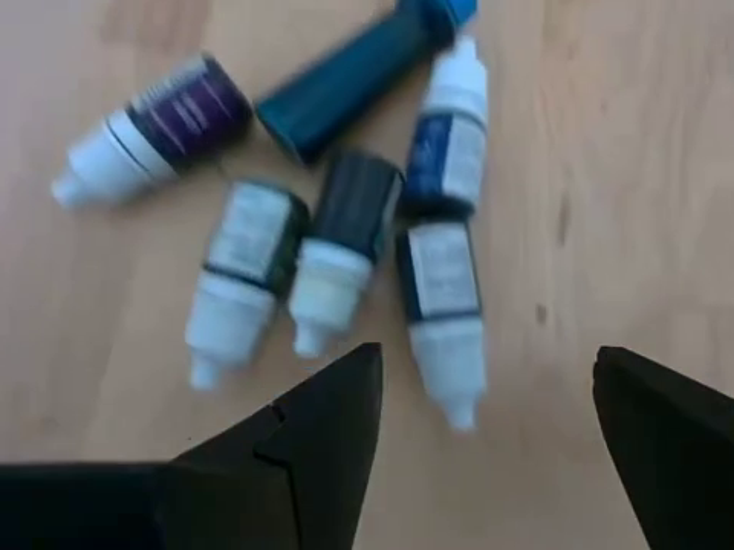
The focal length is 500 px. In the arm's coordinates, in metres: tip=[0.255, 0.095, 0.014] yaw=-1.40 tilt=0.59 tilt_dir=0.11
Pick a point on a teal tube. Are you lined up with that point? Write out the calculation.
Teal tube: at (360, 64)
Spot straight below the gripper: (483, 362)
Offset right in the image: about -0.032 m
Offset up in the image: about 0.075 m
Image right, in the arm's axes = (cos(yaw), sin(yaw)) = (cos(-1.40), sin(-1.40)) = (0.170, -0.985)
Image up, in the arm's axes = (-sin(yaw), cos(yaw)) = (0.985, 0.170)
Move = offset right * image right + offset up * image up = -0.032 * (0.170, -0.985) + 0.075 * (0.985, 0.170) = (0.068, 0.044) m
Goal = tip + move = (0.255, 0.095) + (0.068, 0.044) = (0.323, 0.139) m
Length of the move = sqrt(0.068^2 + 0.044^2) = 0.081 m
Lined up (within 0.02 m)? 0.081 >= 0.02, so no
